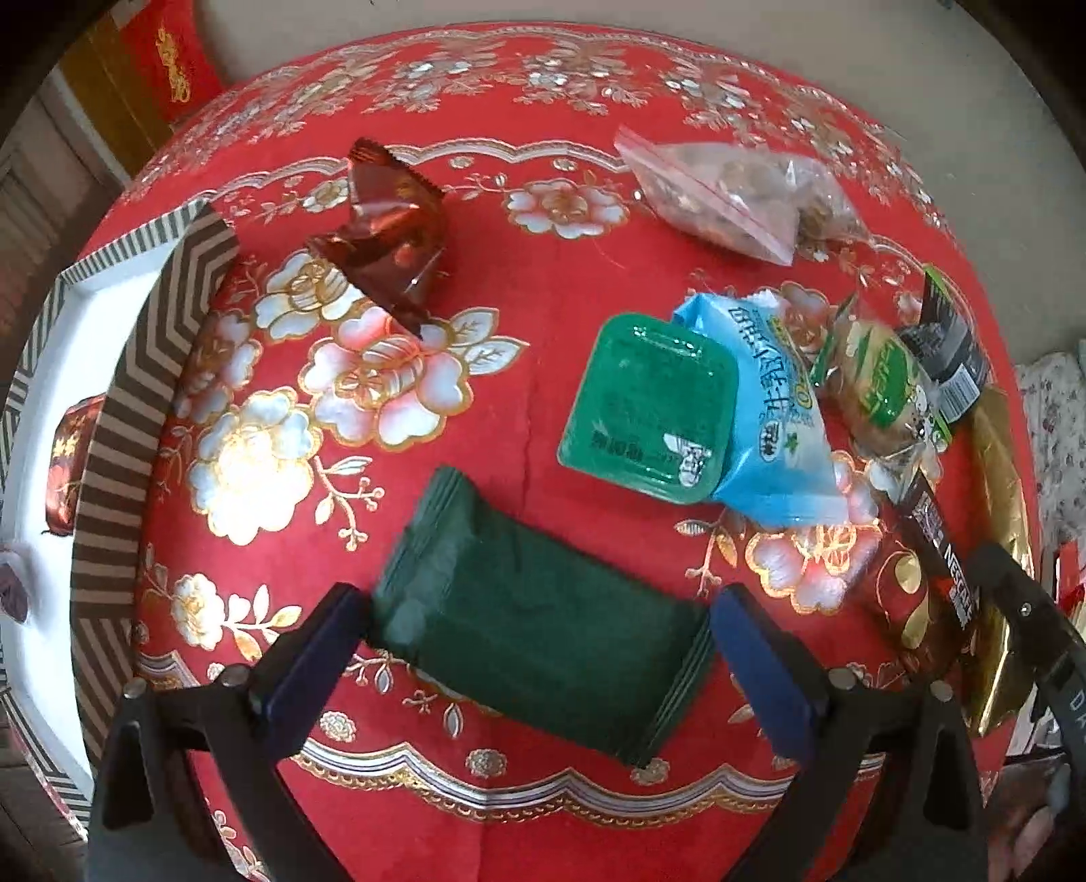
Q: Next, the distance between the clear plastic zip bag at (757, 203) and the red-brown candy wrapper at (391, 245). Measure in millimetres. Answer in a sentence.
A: The distance separating the clear plastic zip bag at (757, 203) and the red-brown candy wrapper at (391, 245) is roughly 125 millimetres.
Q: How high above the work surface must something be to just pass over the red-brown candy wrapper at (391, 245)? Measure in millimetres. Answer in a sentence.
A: Measured up from the work surface, the highest point of the red-brown candy wrapper at (391, 245) is at 40 millimetres.
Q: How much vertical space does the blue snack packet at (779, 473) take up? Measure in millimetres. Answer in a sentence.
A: As it sits, the blue snack packet at (779, 473) is 26 millimetres tall.
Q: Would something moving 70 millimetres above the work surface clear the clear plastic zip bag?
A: yep
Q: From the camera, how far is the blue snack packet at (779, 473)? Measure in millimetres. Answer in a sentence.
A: In this image, the depth of the blue snack packet at (779, 473) is roughly 99 millimetres.
